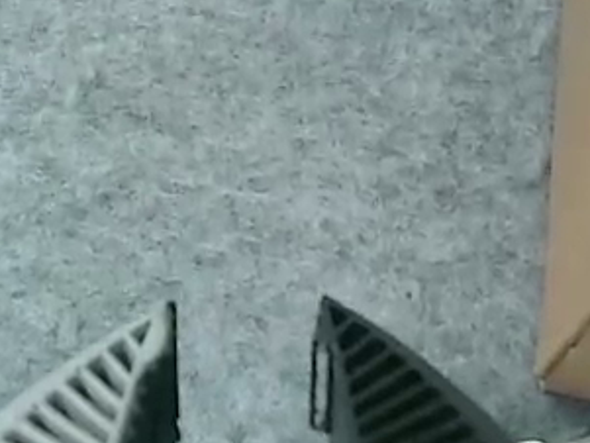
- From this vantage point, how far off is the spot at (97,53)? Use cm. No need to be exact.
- 32 cm.
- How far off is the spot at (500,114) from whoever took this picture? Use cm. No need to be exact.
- 31 cm.
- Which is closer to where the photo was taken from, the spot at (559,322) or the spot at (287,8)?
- The spot at (559,322).
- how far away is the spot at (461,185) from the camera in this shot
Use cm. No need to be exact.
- 30 cm.
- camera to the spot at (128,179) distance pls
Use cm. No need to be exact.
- 29 cm.
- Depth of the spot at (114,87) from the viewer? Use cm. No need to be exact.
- 31 cm.
